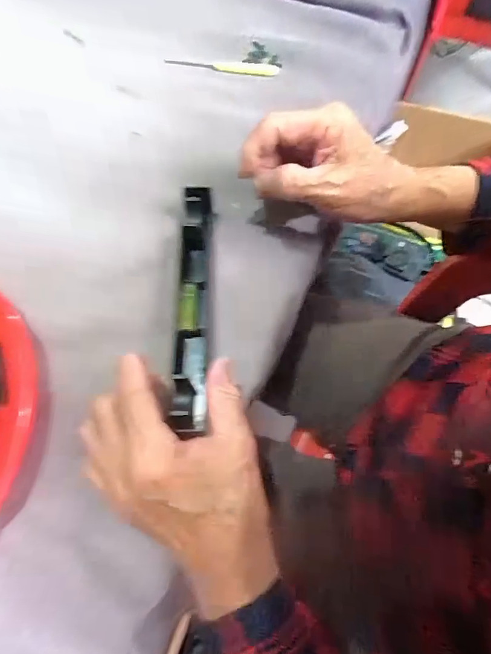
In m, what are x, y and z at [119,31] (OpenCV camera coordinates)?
(-0.137, -0.320, 0.438)

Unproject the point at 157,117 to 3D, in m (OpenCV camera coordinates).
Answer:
(-0.086, -0.203, 0.389)

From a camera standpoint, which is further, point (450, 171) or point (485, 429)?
point (450, 171)

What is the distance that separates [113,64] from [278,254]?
11.28 inches

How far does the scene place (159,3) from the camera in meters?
0.458

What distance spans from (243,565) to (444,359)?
10.08 inches

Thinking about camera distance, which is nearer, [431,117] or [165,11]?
[165,11]

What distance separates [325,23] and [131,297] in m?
0.370

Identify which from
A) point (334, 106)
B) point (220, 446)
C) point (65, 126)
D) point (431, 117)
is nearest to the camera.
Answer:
point (220, 446)

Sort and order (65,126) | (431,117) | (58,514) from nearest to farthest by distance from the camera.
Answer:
(58,514)
(65,126)
(431,117)

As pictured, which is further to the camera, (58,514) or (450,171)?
(450,171)

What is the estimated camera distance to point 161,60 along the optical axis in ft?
1.383

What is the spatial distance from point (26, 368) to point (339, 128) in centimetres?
28.2

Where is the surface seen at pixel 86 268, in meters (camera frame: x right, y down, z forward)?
(-0.132, -0.048, 0.323)

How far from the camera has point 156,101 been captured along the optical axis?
39.8cm

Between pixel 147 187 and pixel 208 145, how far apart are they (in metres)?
0.072

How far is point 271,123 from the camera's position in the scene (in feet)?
0.899

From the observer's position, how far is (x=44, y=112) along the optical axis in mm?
403

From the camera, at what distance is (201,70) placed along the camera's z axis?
41.6cm

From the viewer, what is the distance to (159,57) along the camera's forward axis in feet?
1.386

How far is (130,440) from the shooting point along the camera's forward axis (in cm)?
19.6

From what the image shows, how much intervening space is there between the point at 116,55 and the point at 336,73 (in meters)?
0.233

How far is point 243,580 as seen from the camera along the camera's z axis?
0.188 meters
